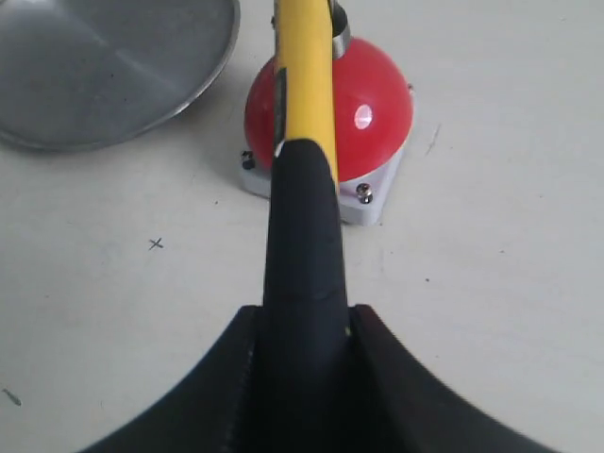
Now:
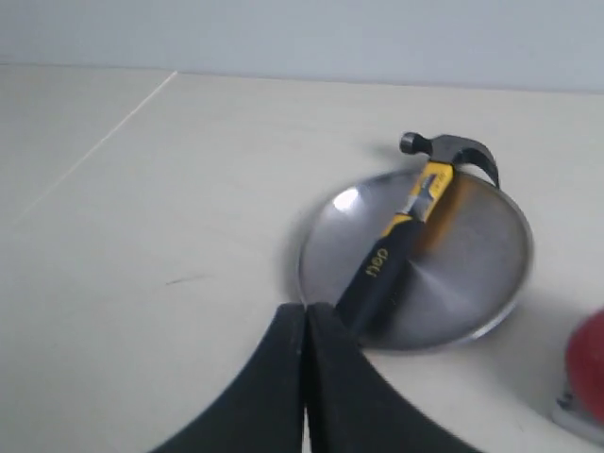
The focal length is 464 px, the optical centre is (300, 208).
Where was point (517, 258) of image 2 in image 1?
[224, 33]
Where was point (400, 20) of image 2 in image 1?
out of view
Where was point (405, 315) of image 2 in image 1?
[103, 109]
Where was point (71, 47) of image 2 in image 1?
out of view
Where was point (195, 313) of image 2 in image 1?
out of view
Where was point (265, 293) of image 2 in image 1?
out of view
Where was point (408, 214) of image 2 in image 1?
out of view
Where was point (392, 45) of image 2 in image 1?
out of view
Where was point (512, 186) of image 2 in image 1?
out of view
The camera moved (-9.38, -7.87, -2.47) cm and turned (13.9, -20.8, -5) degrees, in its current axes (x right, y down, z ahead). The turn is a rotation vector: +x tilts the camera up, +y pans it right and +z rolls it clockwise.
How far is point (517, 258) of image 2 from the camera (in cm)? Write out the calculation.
In image 1: (224, 33)
Lens distortion: small
With the camera's turn undone = (224, 33) rotated by (-13.9, 20.8, 5) degrees = (405, 154)
Disparity in x = 405 - 517 = -112 px
Pixels from centre = 405 - 300 = 105 px
Depth = (focal length * move right - pixels from centre * move ahead) / disparity = (464 * (-9.38) - 105 * (-2.47)) / (-112) = (-4352.32 - (-259.35)) / (-112) = -4092.97 / (-112) = 36.5 cm
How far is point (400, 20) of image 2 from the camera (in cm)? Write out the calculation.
In image 1: out of view, so can't triangulate
Depth ≈ 53.6 cm
